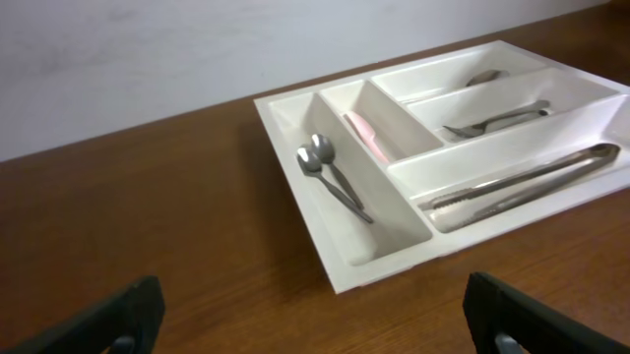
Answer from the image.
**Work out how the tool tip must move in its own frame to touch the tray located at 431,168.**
right: 12.3cm, down: 6.9cm, forward: 23.9cm

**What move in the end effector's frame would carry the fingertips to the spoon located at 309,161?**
left: 0.8cm, down: 8.5cm, forward: 29.6cm

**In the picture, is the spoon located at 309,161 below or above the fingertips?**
above

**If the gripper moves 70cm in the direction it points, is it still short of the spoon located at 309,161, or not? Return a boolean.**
false

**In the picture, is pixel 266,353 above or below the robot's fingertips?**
below

